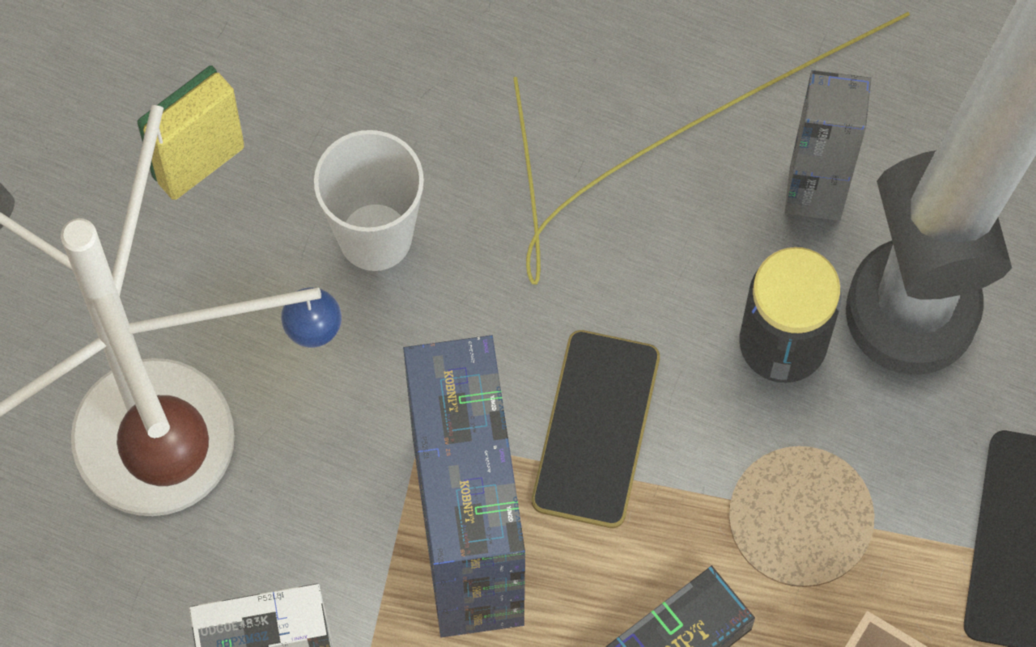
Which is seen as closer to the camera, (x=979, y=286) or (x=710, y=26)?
(x=979, y=286)

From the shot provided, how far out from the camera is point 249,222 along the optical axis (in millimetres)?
2275

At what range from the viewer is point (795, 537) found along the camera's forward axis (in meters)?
2.188

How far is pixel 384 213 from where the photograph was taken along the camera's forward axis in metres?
2.273

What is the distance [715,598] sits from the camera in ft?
7.014

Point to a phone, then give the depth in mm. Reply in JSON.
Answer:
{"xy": [596, 429], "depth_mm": 2211}

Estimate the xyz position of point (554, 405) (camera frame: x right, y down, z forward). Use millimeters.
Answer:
(27, 60, 2217)

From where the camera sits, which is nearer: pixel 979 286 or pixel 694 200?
pixel 979 286

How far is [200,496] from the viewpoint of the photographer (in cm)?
219.2

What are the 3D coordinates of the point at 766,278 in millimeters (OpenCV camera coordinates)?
(173, -31, 2131)

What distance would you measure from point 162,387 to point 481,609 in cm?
29.8

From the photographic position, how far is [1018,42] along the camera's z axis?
70.36 inches

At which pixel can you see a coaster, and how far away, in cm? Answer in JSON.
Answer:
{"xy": [801, 516], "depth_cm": 219.3}

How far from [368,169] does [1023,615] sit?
0.570 metres

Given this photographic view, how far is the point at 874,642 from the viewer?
2085mm

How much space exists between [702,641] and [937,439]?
241mm

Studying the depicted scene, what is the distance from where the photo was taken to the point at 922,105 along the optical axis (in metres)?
2.308

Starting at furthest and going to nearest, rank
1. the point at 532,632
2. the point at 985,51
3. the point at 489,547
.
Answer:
the point at 985,51, the point at 532,632, the point at 489,547

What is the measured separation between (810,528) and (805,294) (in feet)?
0.587
